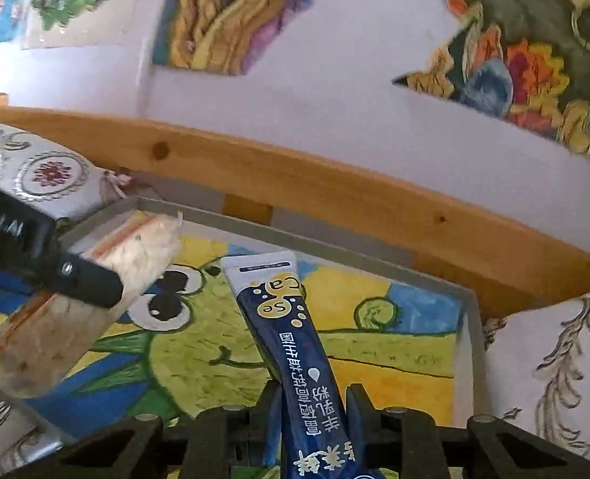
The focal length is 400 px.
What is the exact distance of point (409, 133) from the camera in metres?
0.38

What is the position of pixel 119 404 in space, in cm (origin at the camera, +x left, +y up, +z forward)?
(11.1, -9.9, 21.8)

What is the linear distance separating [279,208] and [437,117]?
182 millimetres

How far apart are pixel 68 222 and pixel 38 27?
42.1 cm

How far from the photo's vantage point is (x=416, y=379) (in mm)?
266

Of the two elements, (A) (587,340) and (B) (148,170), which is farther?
(B) (148,170)

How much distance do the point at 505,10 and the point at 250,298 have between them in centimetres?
37.1

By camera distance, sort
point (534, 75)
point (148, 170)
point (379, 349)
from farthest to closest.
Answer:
point (148, 170) → point (534, 75) → point (379, 349)

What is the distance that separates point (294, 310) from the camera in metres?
0.17

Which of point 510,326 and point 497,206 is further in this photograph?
point 497,206

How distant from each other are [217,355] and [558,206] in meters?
0.35

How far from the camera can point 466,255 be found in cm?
32.6

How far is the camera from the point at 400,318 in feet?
1.04

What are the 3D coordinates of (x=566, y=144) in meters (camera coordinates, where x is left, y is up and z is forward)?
(-0.269, 0.107, 0.330)

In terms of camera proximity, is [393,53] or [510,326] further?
[393,53]

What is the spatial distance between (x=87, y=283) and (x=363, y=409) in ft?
0.34

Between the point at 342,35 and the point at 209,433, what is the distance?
0.40 m

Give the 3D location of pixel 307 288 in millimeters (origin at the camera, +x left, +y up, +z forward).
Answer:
(-11, -42, 341)

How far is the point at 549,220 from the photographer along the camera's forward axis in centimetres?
35.4

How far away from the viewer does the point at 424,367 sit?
277 mm

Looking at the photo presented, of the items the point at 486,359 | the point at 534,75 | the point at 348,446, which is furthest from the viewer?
the point at 534,75

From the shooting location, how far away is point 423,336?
30.6 cm

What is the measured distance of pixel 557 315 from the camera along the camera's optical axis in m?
0.24
